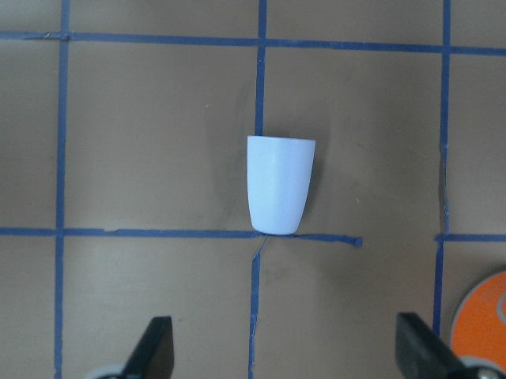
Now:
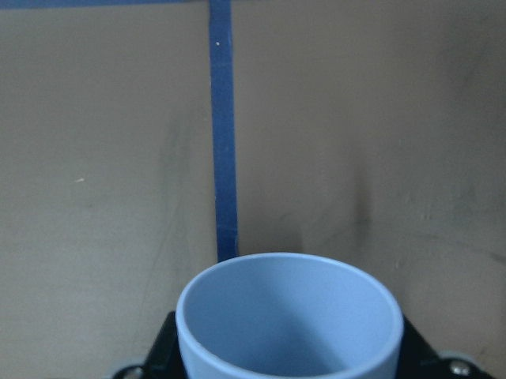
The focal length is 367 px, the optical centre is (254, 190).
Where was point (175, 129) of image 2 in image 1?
[221, 85]
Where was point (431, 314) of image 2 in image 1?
[329, 167]
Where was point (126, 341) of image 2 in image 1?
[196, 177]
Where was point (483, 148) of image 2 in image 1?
[349, 96]
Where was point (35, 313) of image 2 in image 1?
[156, 164]
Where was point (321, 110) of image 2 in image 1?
[282, 79]
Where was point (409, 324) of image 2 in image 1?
on the gripper
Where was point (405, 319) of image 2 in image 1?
on the gripper
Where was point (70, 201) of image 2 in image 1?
[175, 114]
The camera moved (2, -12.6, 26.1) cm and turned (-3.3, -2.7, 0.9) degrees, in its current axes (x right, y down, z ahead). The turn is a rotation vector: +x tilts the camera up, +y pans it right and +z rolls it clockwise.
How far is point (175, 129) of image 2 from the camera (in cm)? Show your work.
In image 1: (221, 85)
Lens distortion: small
Corrected for the turn = (221, 85) rotated by (3.3, 2.7, -0.9) degrees = (236, 63)
Shift in y = 63 − 129 = -66 px
Pixels from centre = 63 − 190 = -127 px
Depth = (focal length × move down − pixels from centre × move ahead) / shift = (367 × (-12.6) − (-127) × 26.1) / (-66) = (-4624.2 − (-3314.7)) / (-66) = -1309.5 / (-66) = 19.8 cm
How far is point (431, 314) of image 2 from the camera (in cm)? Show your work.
In image 1: (329, 167)
Lens distortion: small
Corrected for the turn = (329, 167) rotated by (3.3, 2.7, -0.9) degrees = (347, 144)
Shift in y = 144 − 314 = -170 px
Pixels from centre = 144 − 190 = -46 px
Depth = (focal length × move down − pixels from centre × move ahead) / shift = (367 × (-12.6) − (-46) × 26.1) / (-170) = (-4624.2 − (-1200.6)) / (-170) = -3423.6 / (-170) = 20.1 cm
